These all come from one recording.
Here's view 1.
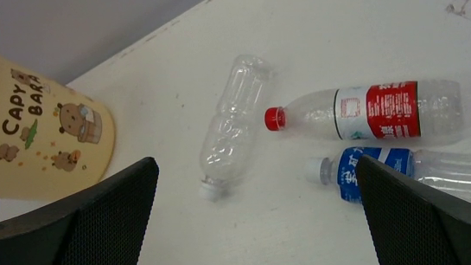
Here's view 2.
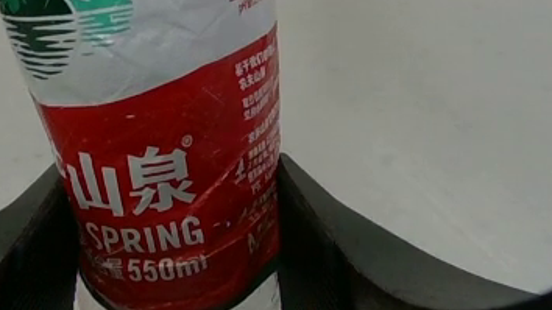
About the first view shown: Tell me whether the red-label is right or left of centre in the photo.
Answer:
right
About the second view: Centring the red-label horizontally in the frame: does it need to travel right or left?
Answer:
right
